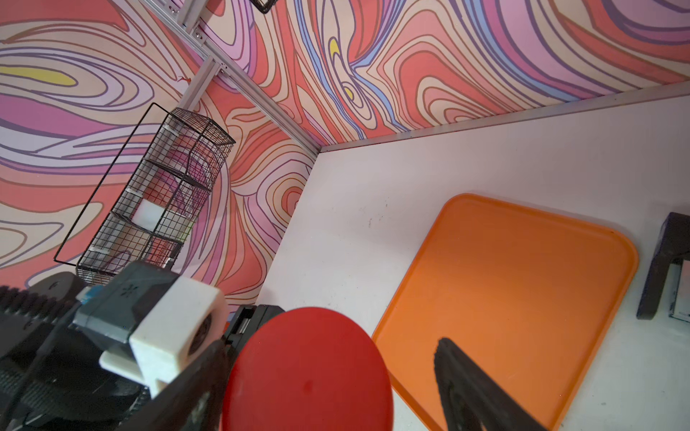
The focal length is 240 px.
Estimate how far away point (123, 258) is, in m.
0.550
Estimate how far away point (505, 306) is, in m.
0.321
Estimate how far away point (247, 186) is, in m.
0.742
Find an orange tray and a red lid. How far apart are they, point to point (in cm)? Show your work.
Orange tray: pixel (518, 277), depth ≈ 32.6 cm
Red lid: pixel (310, 374), depth ≈ 7.9 cm
Offset in the image plane ≈ 26.0 cm
Depth offset = 32.6 - 7.9 = 24.7 cm
Total distance = sqrt(offset in the image plane^2 + depth offset^2) = sqrt(26.0^2 + 24.7^2) = 35.9 cm
